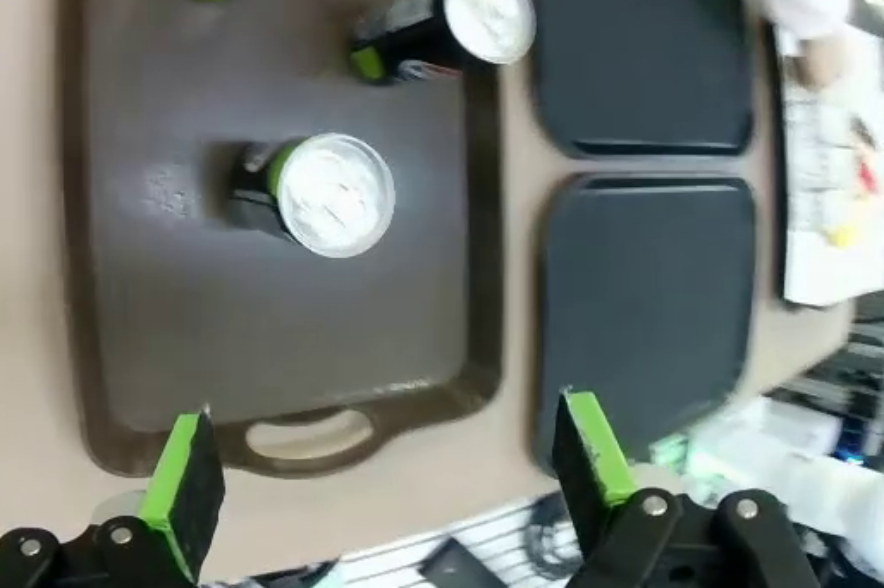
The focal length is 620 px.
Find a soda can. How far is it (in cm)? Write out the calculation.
Location: (322, 193)
Edges: (294, 241), (336, 135)
Apparent size = √((336 − 294)² + (241 − 135)²) = 114 px
Actual size ≈ 4.8 cm
Depth = focal length × actual size ÷ apparent size = 620 × 4.8 ÷ 114 = 26.1 cm
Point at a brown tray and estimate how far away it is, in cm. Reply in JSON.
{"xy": [198, 312], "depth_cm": 36.5}
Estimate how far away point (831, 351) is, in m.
0.76
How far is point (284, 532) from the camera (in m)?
0.41
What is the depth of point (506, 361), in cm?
46.8
